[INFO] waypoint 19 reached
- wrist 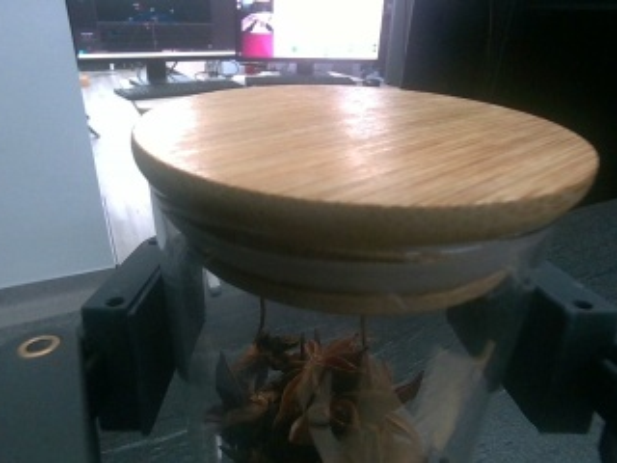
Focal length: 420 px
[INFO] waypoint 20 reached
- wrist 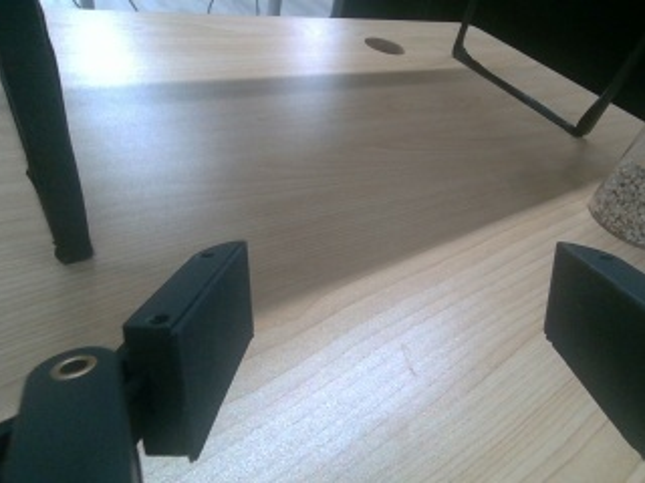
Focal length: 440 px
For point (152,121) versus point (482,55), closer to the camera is point (152,121).
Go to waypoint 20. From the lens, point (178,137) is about 295 mm away.
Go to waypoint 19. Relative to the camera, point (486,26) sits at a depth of 1192 mm.
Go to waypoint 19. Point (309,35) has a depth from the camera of 1711 mm.
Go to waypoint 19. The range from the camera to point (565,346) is 73 mm.
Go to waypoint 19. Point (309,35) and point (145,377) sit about 1835 mm from each other.
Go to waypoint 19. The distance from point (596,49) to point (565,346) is 1272 mm.
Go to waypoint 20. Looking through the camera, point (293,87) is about 382 mm away.
